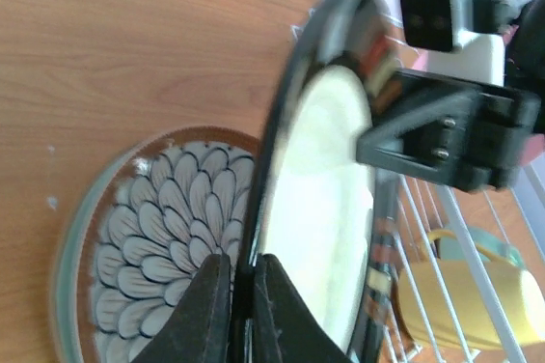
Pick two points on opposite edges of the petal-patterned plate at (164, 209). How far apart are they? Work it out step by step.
Physical size ≈ 17.4 cm
Edges: (52, 328), (254, 138)
Size in pixels = sqrt((254 - 52)^2 + (328 - 138)^2) = 277 px
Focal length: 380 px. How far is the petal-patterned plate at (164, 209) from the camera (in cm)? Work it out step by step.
Depth = focal length * physical size / size in pixels = 380 * 17.4 / 277 = 23.9 cm
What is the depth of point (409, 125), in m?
0.23
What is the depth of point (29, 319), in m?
0.19
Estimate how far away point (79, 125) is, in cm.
25.5
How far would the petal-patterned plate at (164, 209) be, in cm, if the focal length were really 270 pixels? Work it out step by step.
Depth = focal length * physical size / size in pixels = 270 * 17.4 / 277 = 17.0 cm
